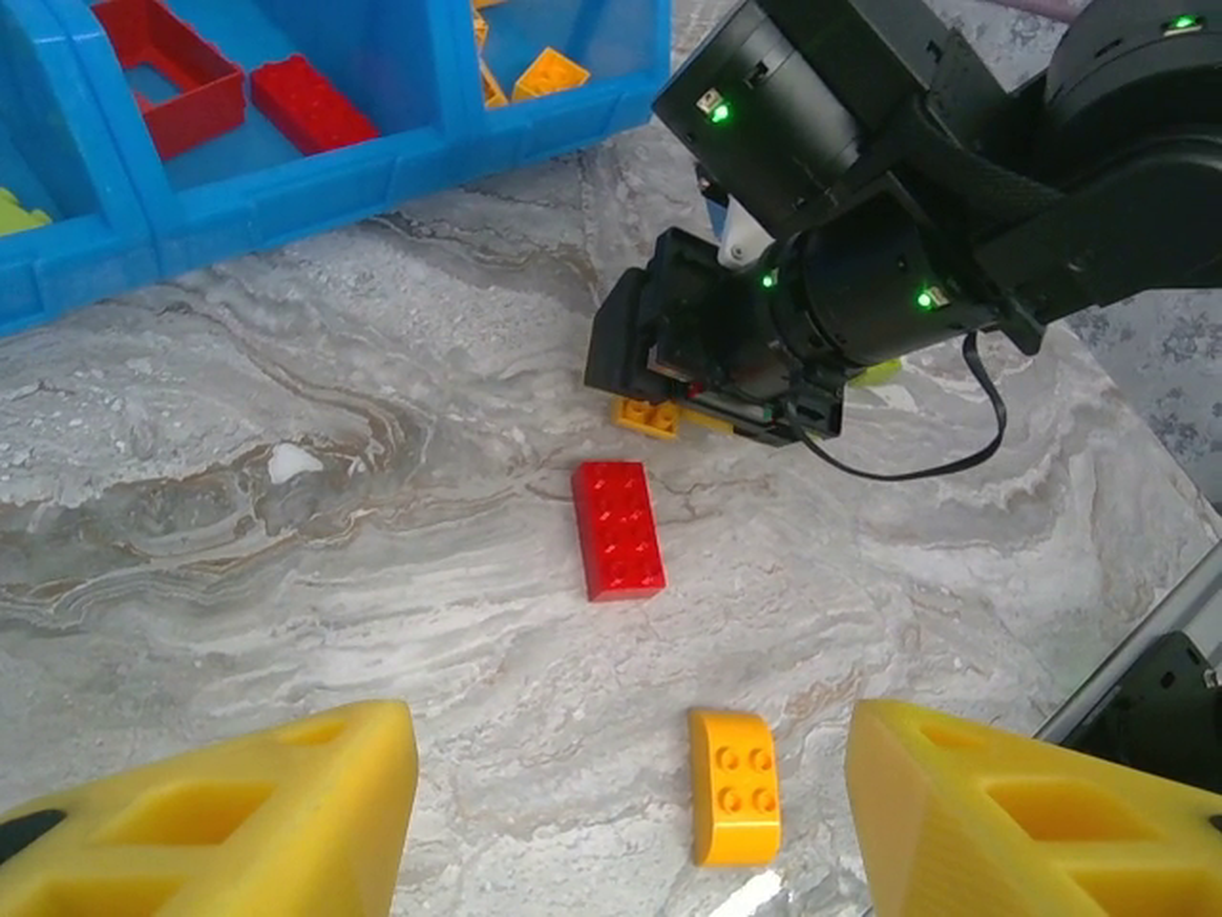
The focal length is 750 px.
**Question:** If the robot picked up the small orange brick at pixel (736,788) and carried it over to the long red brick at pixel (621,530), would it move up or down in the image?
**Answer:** up

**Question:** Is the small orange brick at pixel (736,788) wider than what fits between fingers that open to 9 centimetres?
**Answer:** no

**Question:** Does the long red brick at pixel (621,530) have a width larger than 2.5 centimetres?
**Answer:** yes

